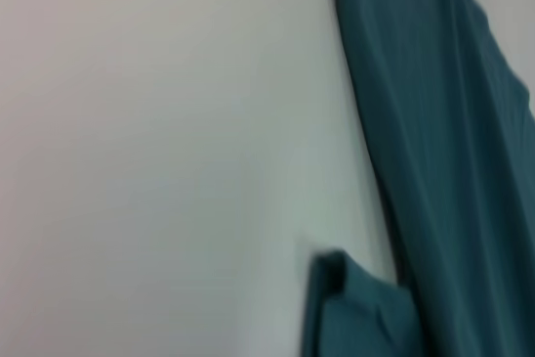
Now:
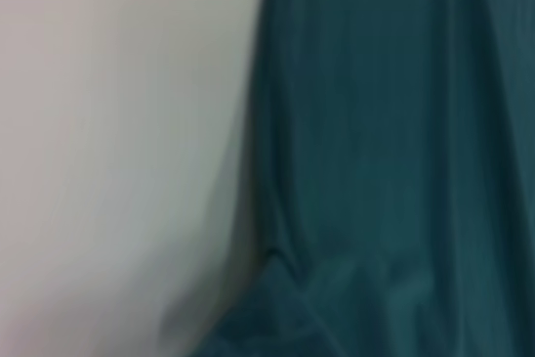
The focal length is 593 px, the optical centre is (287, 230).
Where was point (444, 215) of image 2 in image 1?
[480, 281]
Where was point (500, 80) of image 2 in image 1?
[507, 161]
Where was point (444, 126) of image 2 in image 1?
[470, 194]
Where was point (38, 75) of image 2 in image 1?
[154, 42]
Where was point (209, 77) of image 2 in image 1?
[296, 92]
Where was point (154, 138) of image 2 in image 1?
[253, 138]
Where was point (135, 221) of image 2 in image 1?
[238, 221]
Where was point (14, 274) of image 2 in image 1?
[127, 253]
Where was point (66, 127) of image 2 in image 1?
[179, 104]
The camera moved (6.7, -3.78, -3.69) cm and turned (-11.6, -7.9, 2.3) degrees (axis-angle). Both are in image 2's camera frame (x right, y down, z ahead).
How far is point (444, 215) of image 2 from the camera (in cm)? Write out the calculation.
In image 1: (480, 281)
Lens distortion: small
With the camera's turn undone = (480, 281) rotated by (11.6, 7.9, -2.3) degrees = (576, 150)
Parallax in x = 576 - 444 = 132 px
Pixels from centre = 576 - 287 = 289 px
Depth = (focal length * move right - pixels from centre * move ahead) / parallax = (593 * 6.7 - 289 * (-3.69)) / 132 = (3973.1 - (-1066.41)) / 132 = 5039.51 / 132 = 38.2 cm
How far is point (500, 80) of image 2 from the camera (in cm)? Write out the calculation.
In image 1: (507, 161)
Lens distortion: small
With the camera's turn undone = (507, 161) rotated by (11.6, 7.9, -2.3) degrees = (614, 14)
Parallax in x = 614 - 500 = 114 px
Pixels from centre = 614 - 287 = 327 px
Depth = (focal length * move right - pixels from centre * move ahead) / parallax = (593 * 6.7 - 327 * (-3.69)) / 114 = (3973.1 - (-1206.63)) / 114 = 5179.73 / 114 = 45.4 cm
